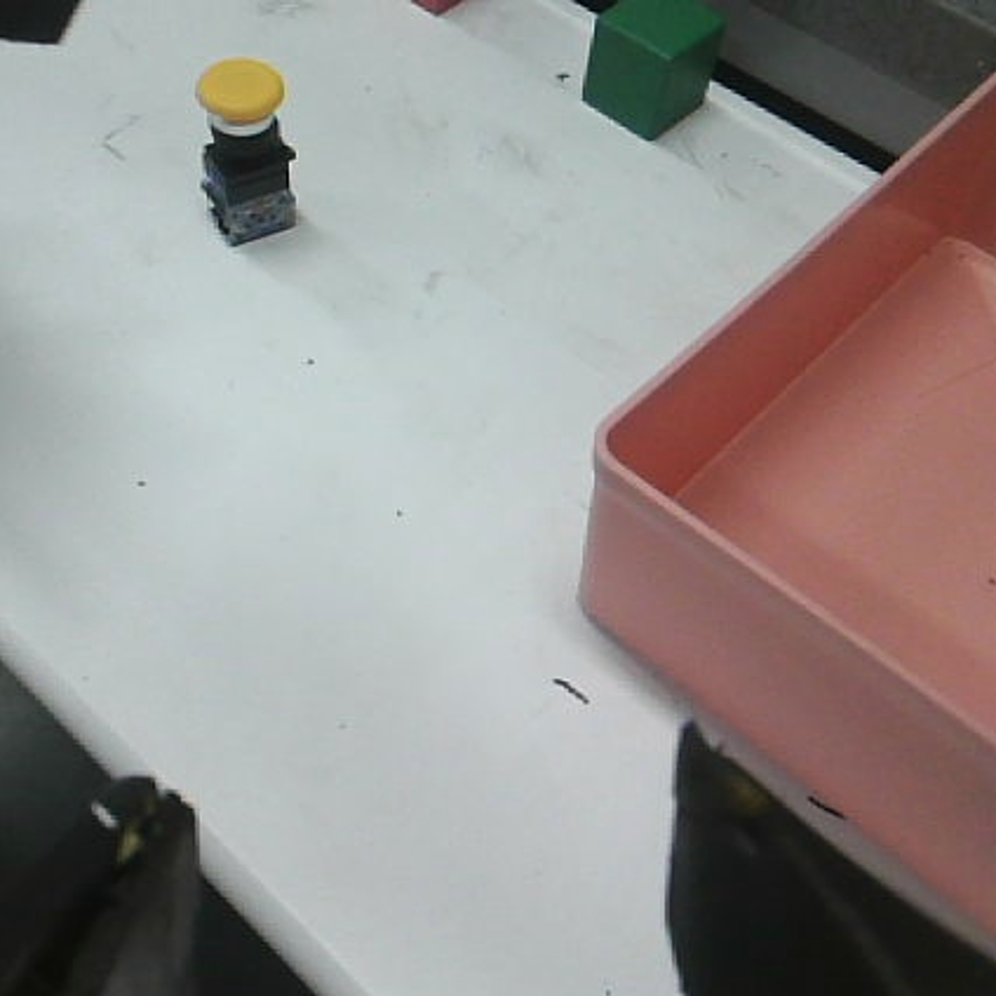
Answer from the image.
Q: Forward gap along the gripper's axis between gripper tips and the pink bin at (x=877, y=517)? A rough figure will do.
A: The pink bin at (x=877, y=517): 36 centimetres.
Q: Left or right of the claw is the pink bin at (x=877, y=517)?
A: The answer is right.
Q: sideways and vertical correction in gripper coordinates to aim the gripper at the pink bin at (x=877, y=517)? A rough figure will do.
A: You'd move 19 centimetres right and 9 centimetres down.
